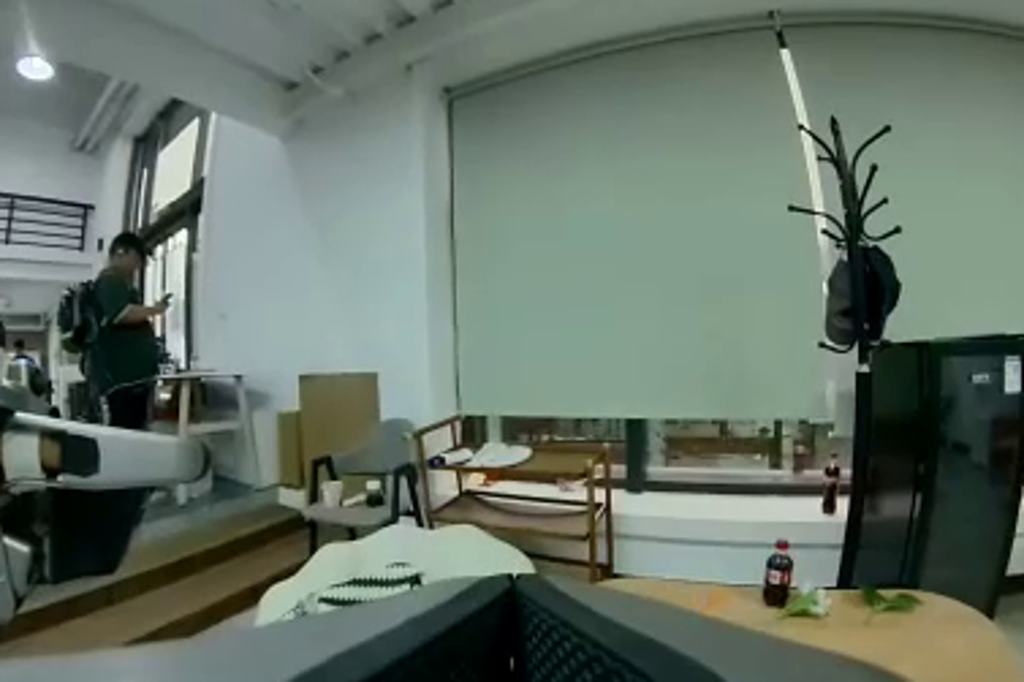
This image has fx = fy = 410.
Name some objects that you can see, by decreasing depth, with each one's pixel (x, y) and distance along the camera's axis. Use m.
cardboard box: [291, 471], 2.294 m
cardboard box: [338, 411], 2.147 m
gray chair: [389, 452], 1.865 m
black coat rack: [851, 235], 0.945 m
black backpack: [878, 273], 0.908 m
dark soda bottle: [778, 582], 0.758 m
green leafy vegetable: [813, 601], 0.706 m

